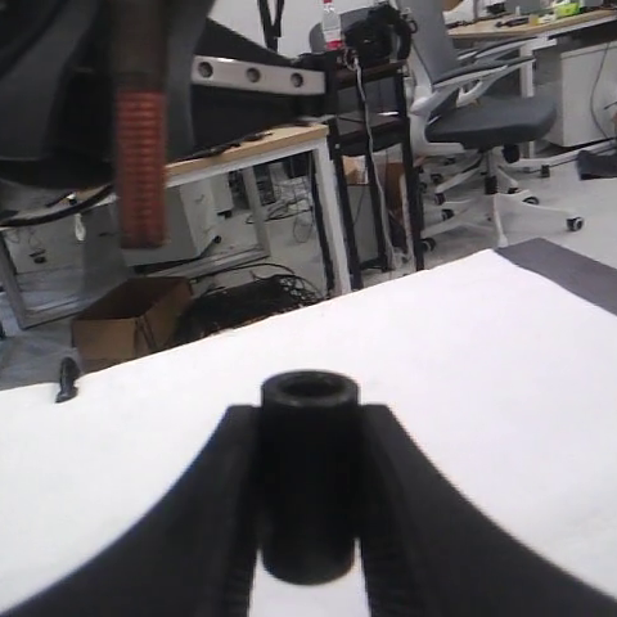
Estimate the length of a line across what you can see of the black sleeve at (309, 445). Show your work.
Actual size ≈ 3.6 cm
Opposite edges: (309, 370), (309, 585)
Apparent size = 585 - 370 = 215 px
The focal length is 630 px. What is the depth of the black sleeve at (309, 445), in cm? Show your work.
Depth = focal length · actual size / apparent size = 630 · 3.6 / 215 = 10.5 cm
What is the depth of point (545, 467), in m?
0.431
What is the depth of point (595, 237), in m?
2.360
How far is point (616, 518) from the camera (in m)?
0.381
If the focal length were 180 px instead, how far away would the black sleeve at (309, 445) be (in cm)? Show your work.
Depth = focal length · actual size / apparent size = 180 · 3.6 / 215 = 3.0 cm
